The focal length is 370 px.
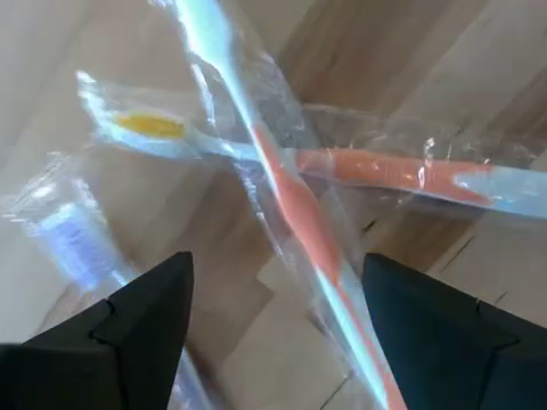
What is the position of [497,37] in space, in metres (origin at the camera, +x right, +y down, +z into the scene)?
(0.070, -0.053, 0.122)

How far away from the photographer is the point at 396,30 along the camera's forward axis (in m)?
0.123

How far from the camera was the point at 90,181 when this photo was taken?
0.136 metres

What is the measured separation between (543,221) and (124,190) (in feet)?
0.473

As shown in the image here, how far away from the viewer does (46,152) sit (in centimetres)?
13.6

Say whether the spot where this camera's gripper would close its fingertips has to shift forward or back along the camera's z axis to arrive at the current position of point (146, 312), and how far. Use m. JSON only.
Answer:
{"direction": "back", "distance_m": 0.043}

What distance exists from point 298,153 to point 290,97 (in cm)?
1.9

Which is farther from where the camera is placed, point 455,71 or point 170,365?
point 455,71

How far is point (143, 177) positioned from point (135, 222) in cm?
1.8

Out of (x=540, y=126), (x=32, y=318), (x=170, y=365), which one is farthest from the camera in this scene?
(x=32, y=318)

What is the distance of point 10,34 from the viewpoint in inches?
5.22

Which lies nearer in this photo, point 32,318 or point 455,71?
point 455,71

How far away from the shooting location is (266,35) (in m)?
0.126

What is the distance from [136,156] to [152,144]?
0.041 feet

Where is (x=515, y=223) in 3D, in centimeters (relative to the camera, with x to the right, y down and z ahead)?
(7.9, 0.6, 12.7)

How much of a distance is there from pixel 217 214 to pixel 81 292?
0.213 ft

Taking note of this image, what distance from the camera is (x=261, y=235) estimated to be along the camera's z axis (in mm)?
133

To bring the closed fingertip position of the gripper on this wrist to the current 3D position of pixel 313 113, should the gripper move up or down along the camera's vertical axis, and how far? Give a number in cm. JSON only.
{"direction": "up", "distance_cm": 5.1}

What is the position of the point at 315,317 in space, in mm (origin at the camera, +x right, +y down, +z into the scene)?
(15, 41, 135)

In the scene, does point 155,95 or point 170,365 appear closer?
point 170,365

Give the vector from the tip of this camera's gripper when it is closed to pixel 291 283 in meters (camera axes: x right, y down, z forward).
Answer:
(0.006, 0.008, 0.024)

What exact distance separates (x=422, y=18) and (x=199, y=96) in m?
0.077

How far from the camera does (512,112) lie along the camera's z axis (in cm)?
12.4

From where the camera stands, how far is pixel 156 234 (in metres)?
0.136

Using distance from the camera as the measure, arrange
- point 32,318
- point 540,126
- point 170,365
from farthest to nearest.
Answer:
1. point 32,318
2. point 540,126
3. point 170,365

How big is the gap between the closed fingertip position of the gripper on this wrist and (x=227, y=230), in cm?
3.2

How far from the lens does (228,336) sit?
5.45 inches
